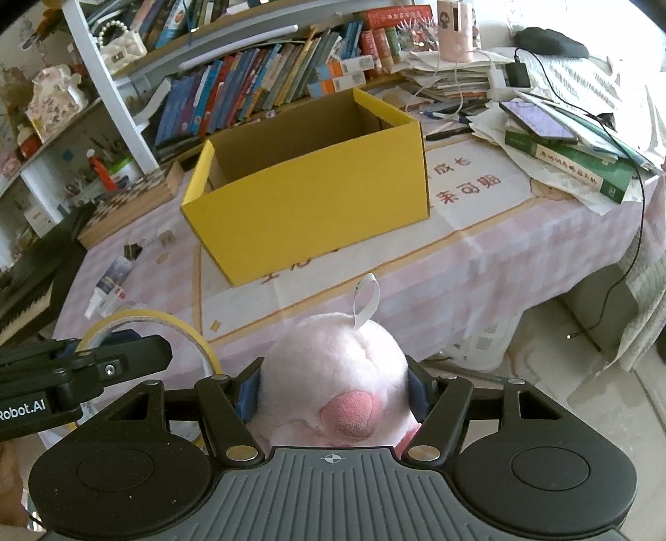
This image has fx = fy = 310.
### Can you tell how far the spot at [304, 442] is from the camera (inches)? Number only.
3.8

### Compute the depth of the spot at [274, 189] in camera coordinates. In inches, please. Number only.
10.6

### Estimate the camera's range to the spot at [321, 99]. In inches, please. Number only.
15.7

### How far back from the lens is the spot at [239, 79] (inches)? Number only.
25.3

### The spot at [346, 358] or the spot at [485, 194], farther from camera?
spot at [485, 194]

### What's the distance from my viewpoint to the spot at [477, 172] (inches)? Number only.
14.9

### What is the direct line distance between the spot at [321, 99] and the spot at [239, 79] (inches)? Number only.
16.5

